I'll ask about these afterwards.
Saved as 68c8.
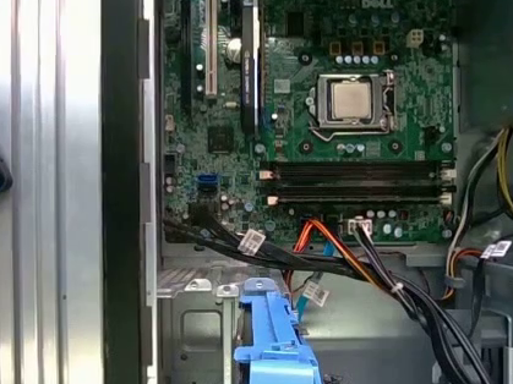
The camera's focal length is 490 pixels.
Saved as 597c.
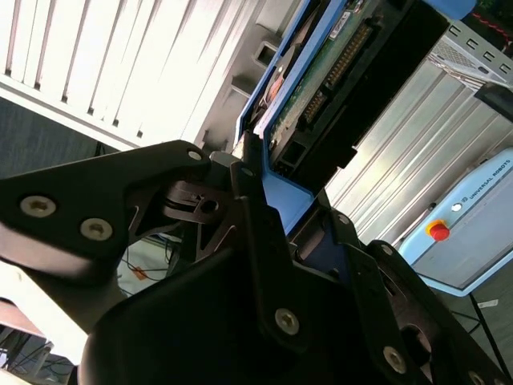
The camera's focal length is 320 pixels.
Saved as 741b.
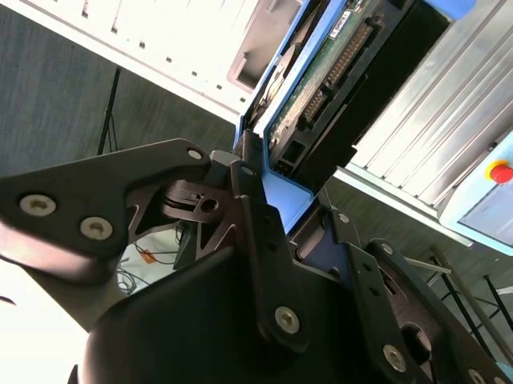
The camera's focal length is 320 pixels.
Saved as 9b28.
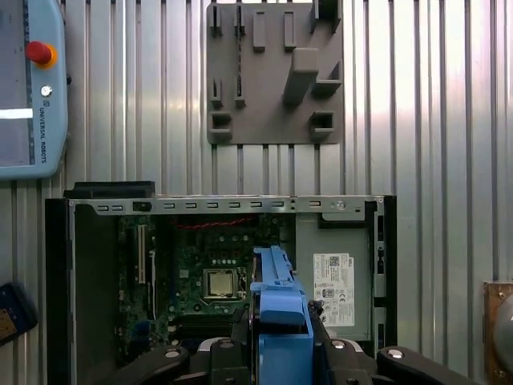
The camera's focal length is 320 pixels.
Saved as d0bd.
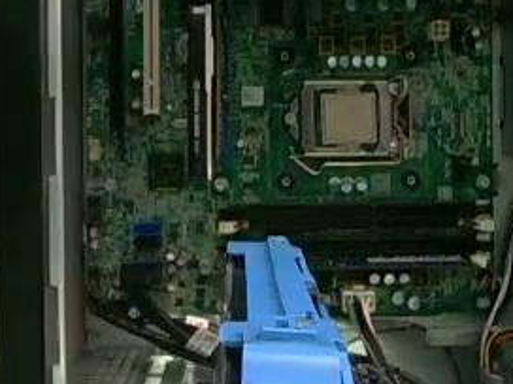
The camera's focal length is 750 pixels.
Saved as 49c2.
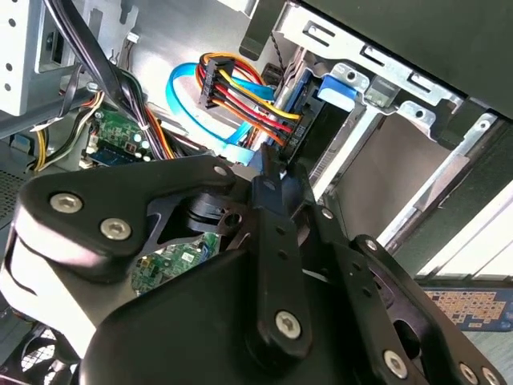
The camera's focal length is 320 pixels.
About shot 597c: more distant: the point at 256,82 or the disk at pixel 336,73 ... the point at 256,82
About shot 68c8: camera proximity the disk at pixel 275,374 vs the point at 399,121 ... the disk at pixel 275,374
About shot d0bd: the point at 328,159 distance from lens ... 45 cm
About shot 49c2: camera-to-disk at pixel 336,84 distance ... 14 cm
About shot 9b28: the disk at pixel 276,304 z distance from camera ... 13 cm
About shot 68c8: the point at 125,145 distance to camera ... 25 cm
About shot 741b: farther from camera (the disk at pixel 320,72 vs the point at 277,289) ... the disk at pixel 320,72
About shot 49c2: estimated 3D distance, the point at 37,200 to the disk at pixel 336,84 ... 12 cm
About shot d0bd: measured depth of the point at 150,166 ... 44 cm
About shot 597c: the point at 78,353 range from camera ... 6 cm
